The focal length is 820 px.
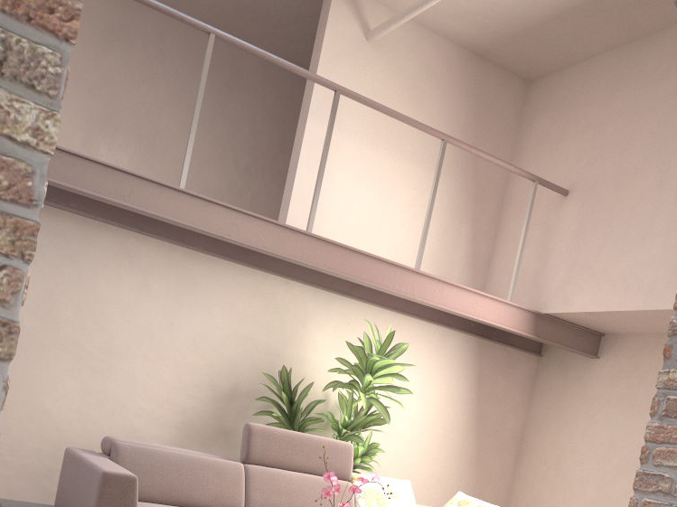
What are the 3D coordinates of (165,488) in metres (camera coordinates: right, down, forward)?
(-1.00, 1.32, 4.55)

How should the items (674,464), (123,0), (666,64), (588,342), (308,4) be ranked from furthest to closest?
1. (123,0)
2. (308,4)
3. (588,342)
4. (666,64)
5. (674,464)

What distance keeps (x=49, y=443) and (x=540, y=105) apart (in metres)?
4.78

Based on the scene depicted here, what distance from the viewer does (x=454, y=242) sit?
23.3ft

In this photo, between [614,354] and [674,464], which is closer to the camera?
[674,464]

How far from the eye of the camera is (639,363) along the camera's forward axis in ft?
20.7

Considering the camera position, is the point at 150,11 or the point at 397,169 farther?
the point at 150,11

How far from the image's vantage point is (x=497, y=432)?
23.2ft

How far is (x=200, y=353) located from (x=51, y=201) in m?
1.36

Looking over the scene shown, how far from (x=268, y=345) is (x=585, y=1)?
324 cm

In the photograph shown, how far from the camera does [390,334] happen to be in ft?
18.9

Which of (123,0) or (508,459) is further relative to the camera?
(123,0)

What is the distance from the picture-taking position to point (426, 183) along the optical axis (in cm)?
700

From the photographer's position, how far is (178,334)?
5819 mm

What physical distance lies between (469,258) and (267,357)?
81.6 inches

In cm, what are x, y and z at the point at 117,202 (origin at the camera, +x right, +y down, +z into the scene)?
(-127, -27, 499)

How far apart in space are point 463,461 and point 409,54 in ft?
10.8

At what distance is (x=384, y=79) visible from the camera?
6890mm

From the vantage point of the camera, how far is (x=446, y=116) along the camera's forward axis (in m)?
7.15

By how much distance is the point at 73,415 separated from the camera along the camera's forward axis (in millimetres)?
5431

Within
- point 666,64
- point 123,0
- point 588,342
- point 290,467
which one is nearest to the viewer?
point 290,467

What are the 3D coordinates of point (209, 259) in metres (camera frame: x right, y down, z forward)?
(-0.91, 0.05, 5.98)

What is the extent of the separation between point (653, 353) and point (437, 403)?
5.74ft
